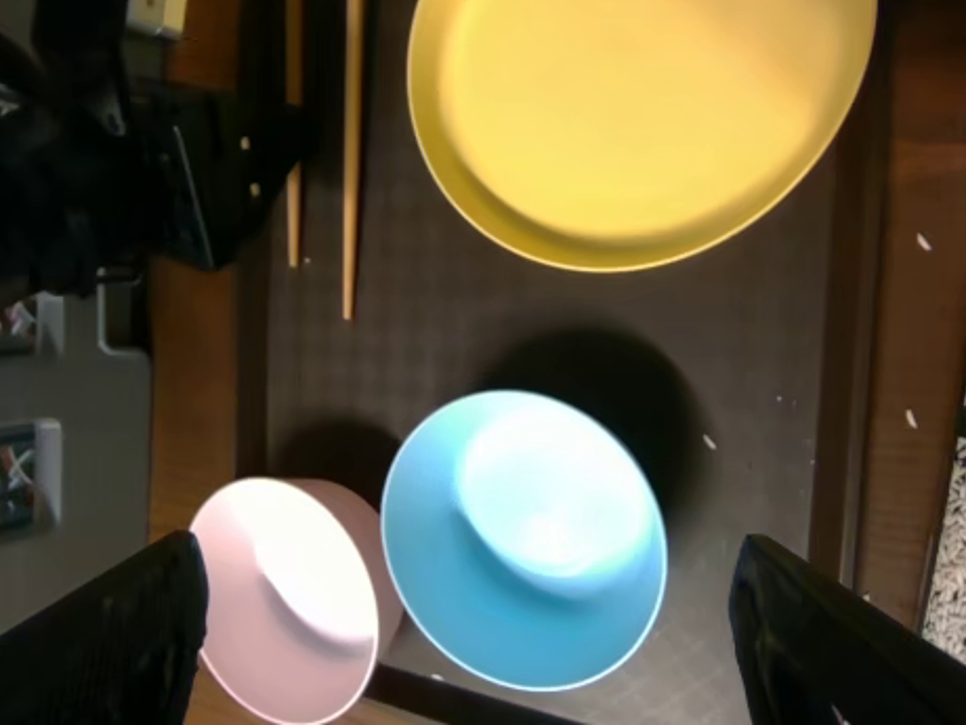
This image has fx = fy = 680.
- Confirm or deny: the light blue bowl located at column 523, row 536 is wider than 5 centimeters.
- yes
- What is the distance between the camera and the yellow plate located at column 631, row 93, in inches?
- 11.3 inches, roughly.
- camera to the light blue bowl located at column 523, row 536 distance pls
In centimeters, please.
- The light blue bowl located at column 523, row 536 sits about 31.6 centimeters away.
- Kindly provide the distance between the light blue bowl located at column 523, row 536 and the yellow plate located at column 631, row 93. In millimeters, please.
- It comes to 202 millimeters.
